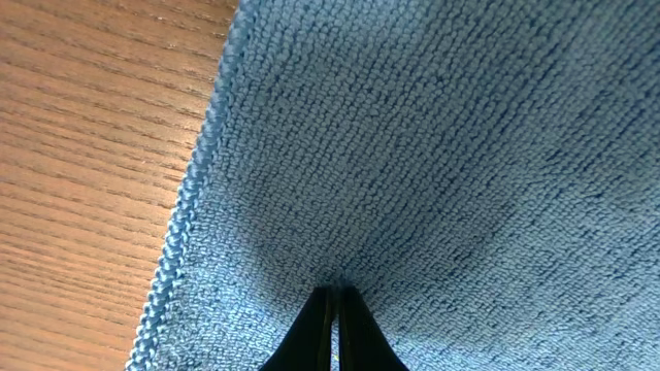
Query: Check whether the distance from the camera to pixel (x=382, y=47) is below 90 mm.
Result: yep
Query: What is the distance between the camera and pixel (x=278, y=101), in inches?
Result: 2.8 in
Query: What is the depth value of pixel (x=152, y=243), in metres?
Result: 0.090 m
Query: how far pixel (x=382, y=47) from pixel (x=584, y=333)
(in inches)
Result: 3.9 in
